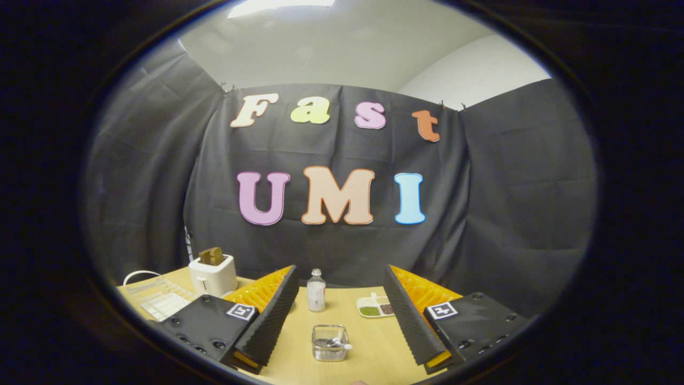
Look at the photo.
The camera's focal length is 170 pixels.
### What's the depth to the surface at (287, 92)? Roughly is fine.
95 centimeters

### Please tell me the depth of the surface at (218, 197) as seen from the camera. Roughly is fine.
79 centimeters

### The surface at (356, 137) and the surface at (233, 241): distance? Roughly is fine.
93 centimeters

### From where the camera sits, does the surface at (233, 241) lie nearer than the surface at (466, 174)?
yes

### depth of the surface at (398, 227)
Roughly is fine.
83 centimeters

